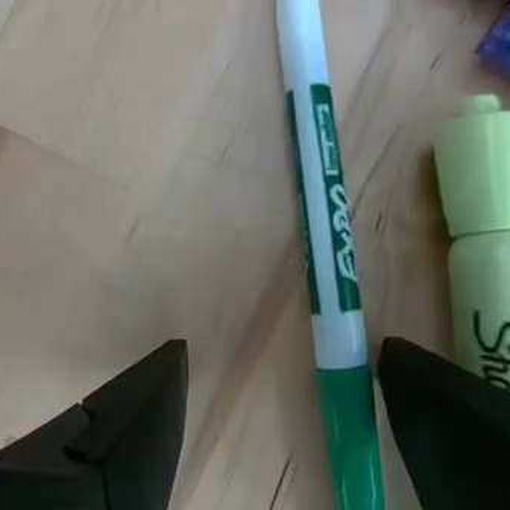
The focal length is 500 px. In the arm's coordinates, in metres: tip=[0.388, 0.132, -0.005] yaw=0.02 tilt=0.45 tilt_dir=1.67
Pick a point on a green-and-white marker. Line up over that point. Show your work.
Green-and-white marker: pixel (327, 304)
Spot straight below the gripper: (292, 357)
Error right in the picture ≈ 0.006 m
Error up in the picture ≈ 0.011 m
Picture right, in the arm's axes = (cos(yaw), sin(yaw)) = (cos(0.02), sin(0.02)) = (1.000, 0.020)
Picture up, in the arm's axes = (-sin(yaw), cos(yaw)) = (-0.020, 1.000)
Move = error right × picture right + error up × picture up = 0.006 × (1.000, 0.020) + 0.011 × (-0.020, 1.000) = (0.006, 0.011) m
New position = tip + move = (0.388, 0.132) + (0.006, 0.011) = (0.394, 0.143) m
Distance to move = √(0.006² + 0.011²) = 0.013 m
Lined up before moving (within 0.02 m)? 0.013 < 0.02, so yes
